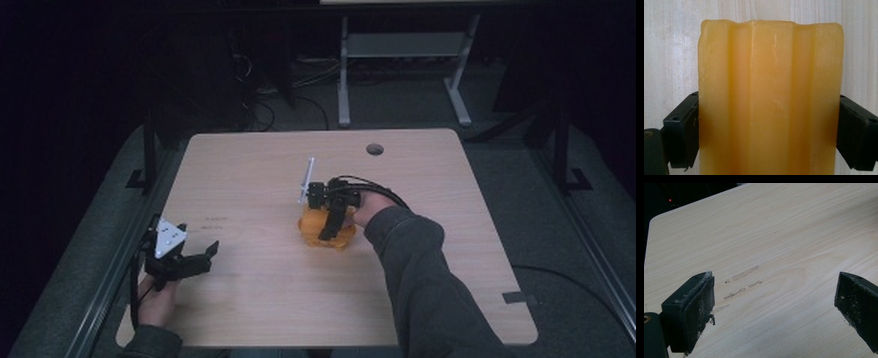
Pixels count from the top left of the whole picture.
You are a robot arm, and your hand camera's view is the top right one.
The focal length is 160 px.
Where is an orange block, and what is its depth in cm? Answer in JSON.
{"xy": [770, 95], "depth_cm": 7.3}
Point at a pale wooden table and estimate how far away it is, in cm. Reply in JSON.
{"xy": [649, 55], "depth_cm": 16.4}
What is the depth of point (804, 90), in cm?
7.5
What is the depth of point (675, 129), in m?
0.07
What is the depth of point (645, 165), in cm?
4.9
